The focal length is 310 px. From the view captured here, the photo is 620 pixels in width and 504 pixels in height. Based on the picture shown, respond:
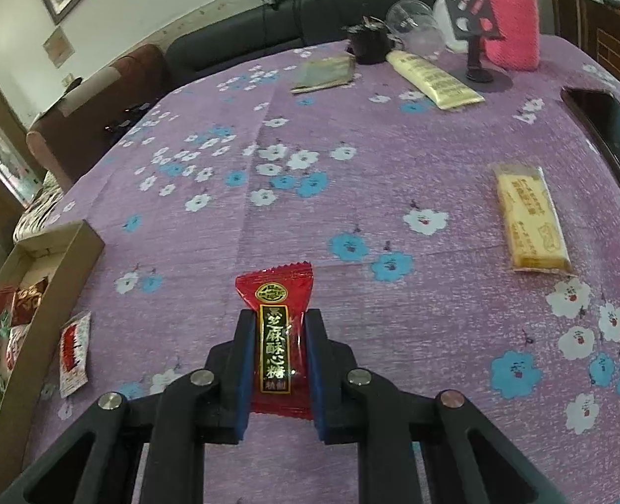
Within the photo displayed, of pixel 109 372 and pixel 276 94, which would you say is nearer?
pixel 109 372

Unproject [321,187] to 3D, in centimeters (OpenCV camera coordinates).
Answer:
(0.9, -4.8, 22.3)

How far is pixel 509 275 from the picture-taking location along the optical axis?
13.8 cm

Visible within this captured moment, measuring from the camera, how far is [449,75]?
0.257 m

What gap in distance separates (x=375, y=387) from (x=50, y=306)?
0.880ft

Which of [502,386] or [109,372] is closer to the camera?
[502,386]

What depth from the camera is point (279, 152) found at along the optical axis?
270mm

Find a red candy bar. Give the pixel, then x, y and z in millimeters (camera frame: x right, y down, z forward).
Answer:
(275, 335), at (-13, 32, 114)

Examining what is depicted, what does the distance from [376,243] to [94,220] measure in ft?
1.116

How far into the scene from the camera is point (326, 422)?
0.069 meters

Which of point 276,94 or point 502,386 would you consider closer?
point 502,386

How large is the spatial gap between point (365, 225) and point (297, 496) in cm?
15.6

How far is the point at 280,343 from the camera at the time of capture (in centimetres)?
11.3

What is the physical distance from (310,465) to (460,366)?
7.9 centimetres

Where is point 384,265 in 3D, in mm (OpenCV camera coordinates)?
(42, 8, 168)

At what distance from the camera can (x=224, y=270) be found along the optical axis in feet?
0.649

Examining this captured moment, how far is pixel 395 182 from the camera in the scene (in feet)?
0.670

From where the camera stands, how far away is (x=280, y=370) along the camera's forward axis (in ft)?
0.353
